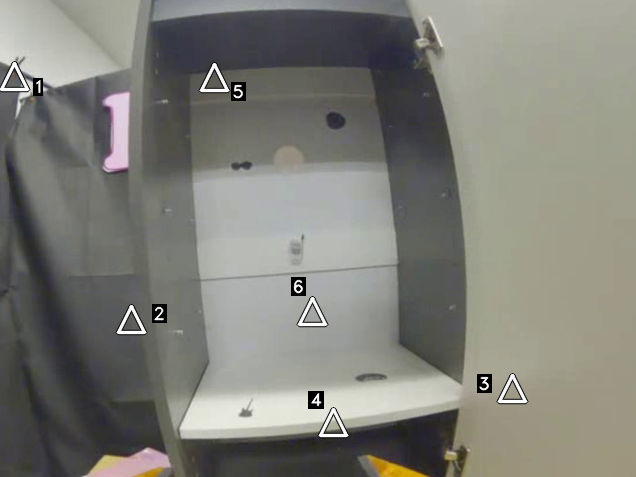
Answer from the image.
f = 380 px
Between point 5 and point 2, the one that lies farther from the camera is point 2.
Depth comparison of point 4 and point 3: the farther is point 4.
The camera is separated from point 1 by 1059 mm.
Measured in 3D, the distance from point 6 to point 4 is 313 mm.
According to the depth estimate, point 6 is 699 mm from the camera.
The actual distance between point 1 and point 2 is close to 1311 mm.
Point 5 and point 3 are 766 mm apart.
